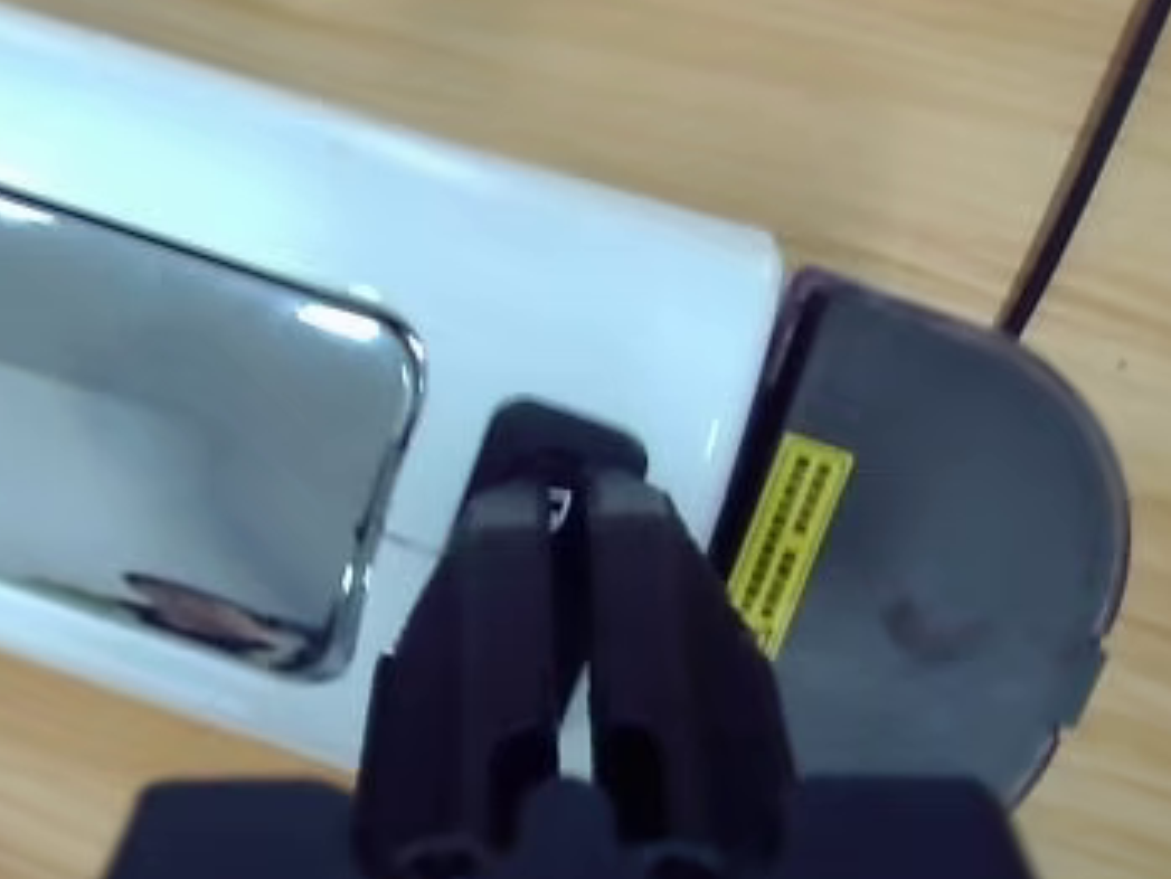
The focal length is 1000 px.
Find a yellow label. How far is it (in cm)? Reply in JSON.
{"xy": [790, 545], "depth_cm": 17.5}
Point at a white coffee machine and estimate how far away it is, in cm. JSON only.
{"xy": [307, 337], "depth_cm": 12.6}
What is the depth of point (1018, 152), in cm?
31.3
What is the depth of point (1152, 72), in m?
0.305
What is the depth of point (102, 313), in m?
0.128
